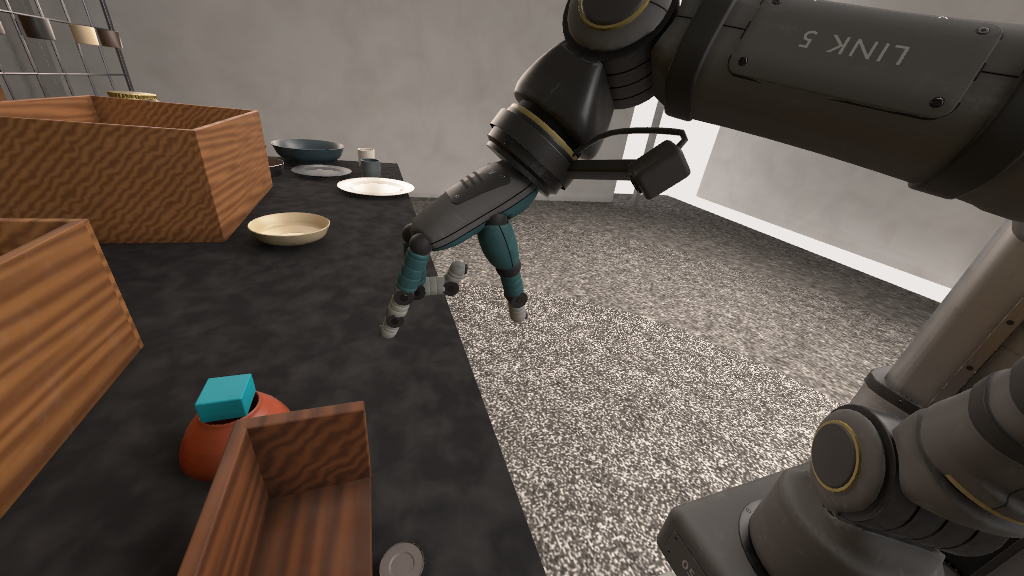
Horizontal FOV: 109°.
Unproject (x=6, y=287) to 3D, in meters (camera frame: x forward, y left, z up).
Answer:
(0.389, 0.539, 0.001)

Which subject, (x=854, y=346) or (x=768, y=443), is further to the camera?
(x=854, y=346)

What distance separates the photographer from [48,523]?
1.220 feet

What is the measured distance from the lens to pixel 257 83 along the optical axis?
3.453m

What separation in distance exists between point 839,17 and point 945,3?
6.056 meters

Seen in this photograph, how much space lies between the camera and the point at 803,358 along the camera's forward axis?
224.3 centimetres

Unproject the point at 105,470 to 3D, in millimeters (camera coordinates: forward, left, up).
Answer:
(424, 472, -212)

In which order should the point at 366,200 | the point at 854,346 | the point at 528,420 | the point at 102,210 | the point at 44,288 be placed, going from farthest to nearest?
the point at 854,346 → the point at 528,420 → the point at 366,200 → the point at 102,210 → the point at 44,288

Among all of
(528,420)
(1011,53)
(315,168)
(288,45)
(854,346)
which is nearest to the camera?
(1011,53)

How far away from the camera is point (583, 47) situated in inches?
8.22

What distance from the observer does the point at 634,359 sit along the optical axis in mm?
2037

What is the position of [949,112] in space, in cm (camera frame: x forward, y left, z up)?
(14.5, -17.4, 7.0)

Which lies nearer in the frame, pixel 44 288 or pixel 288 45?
pixel 44 288

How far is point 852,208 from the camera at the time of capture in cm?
443.1

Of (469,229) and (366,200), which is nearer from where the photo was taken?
(469,229)

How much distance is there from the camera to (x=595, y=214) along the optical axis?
4.674 m

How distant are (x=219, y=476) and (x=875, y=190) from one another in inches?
238.62

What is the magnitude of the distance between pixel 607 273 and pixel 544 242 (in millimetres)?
758

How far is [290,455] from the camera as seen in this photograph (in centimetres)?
39.1

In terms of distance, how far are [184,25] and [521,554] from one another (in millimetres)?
4660

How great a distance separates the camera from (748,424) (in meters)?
1.694

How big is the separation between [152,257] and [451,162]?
378.8 centimetres

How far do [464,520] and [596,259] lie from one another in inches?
119.78
